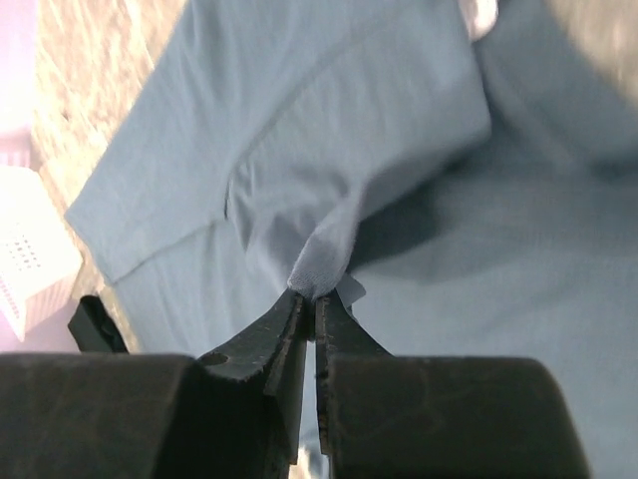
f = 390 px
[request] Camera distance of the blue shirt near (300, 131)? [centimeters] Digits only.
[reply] 22.8
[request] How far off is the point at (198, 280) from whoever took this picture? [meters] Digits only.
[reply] 0.384
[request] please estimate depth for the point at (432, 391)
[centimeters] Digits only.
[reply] 3.2
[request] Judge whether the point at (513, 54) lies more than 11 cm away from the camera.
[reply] Yes.
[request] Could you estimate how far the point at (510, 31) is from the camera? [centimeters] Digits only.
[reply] 14.4
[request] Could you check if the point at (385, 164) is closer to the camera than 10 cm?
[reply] No.
